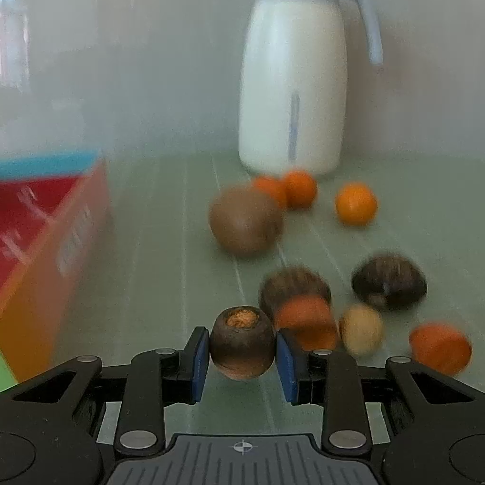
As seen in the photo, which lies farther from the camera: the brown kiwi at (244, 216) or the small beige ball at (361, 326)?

The brown kiwi lies farther out.

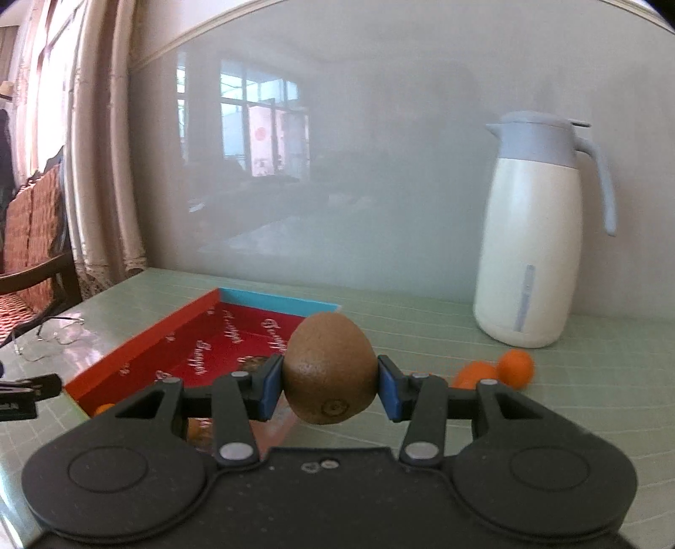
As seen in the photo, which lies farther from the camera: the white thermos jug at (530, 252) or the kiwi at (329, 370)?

The white thermos jug lies farther out.

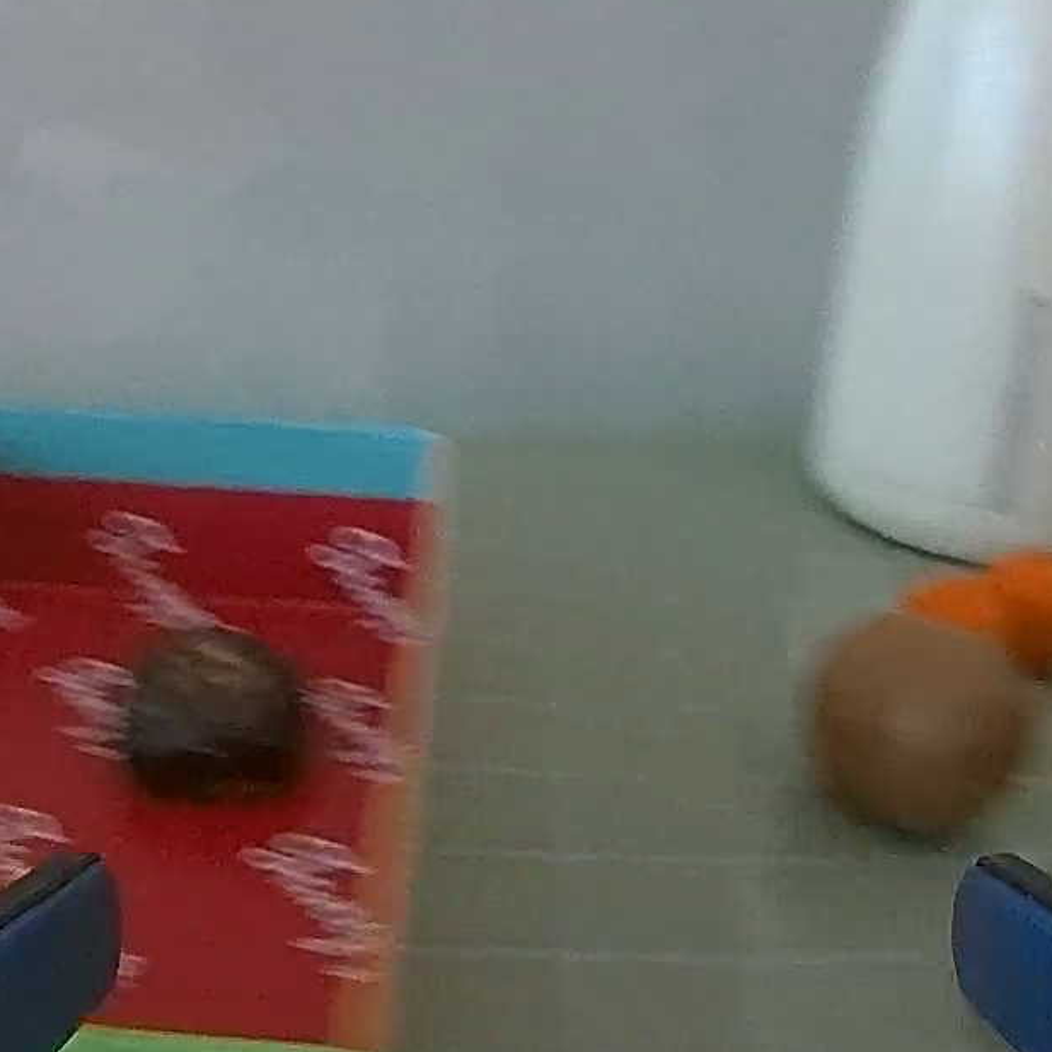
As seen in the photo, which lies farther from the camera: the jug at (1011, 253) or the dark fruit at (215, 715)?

The jug lies farther out.

